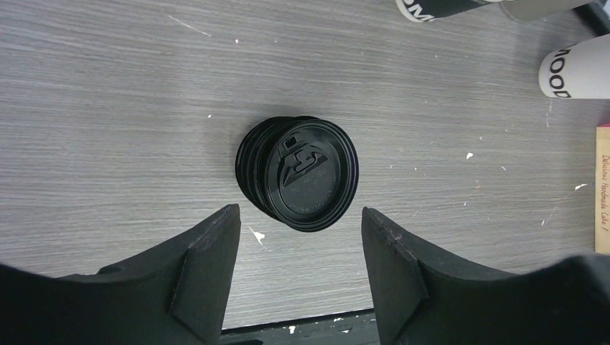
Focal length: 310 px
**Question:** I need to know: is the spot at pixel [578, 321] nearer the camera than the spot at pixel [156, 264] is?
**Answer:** Yes

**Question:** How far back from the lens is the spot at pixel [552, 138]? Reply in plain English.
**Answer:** The spot at pixel [552, 138] sits about 437mm away.

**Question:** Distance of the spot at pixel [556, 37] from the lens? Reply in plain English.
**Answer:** About 412mm from the camera.

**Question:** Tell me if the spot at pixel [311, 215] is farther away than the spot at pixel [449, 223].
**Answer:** No

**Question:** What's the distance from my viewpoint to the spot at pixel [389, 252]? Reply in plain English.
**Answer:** I'd say 100mm.

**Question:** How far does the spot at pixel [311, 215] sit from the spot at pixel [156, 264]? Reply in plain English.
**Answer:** About 201mm, straight-line.

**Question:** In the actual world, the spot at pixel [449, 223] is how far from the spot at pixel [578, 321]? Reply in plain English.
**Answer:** They're about 396mm apart.

